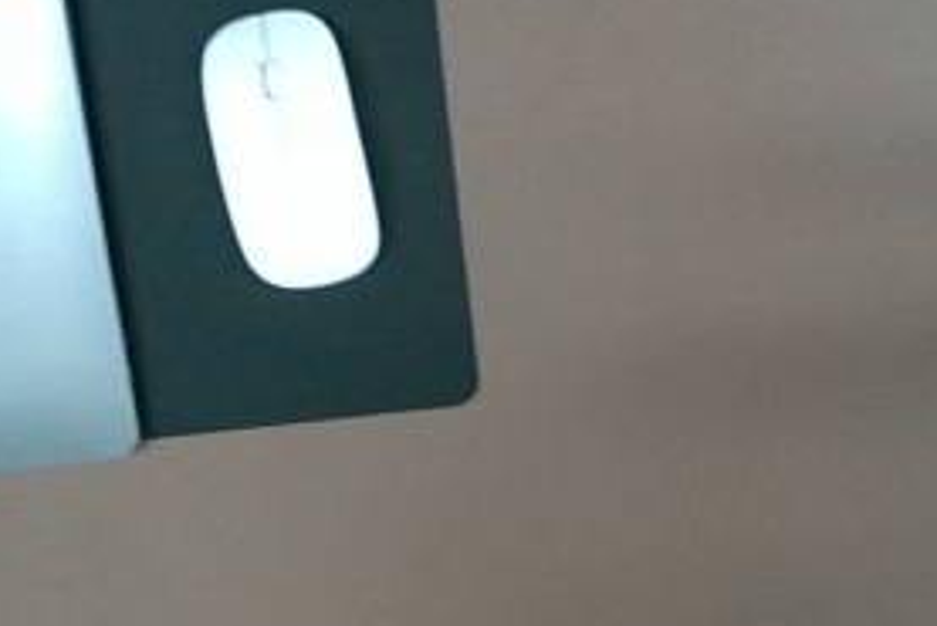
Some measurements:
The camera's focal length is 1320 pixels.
Give an estimate of the overall length of the white mouse. Use millimetres. Leave out the unit. 113
Measure the width of the white mouse from the image. Use millimetres. Leave out the unit. 61
Depth reading at the white mouse in millimetres? Leave out the unit. 535
